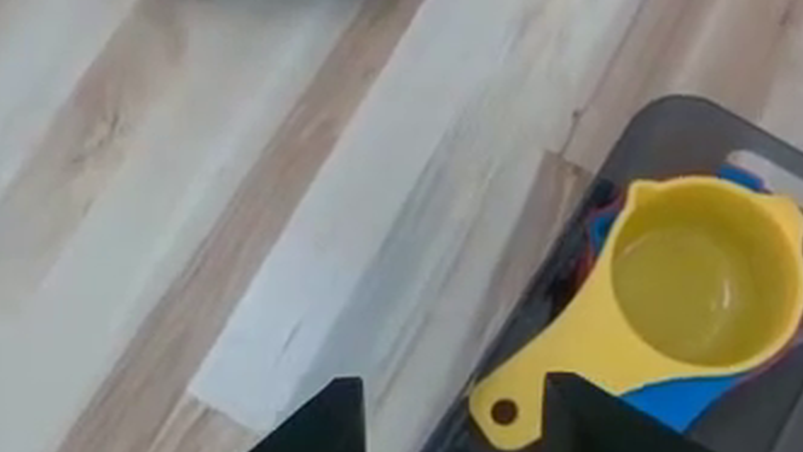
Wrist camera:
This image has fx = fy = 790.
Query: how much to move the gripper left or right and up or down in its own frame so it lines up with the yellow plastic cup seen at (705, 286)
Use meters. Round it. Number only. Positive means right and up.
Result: [0.13, -0.07]
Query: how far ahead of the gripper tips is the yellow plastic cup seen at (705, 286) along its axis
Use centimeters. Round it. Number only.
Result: 23
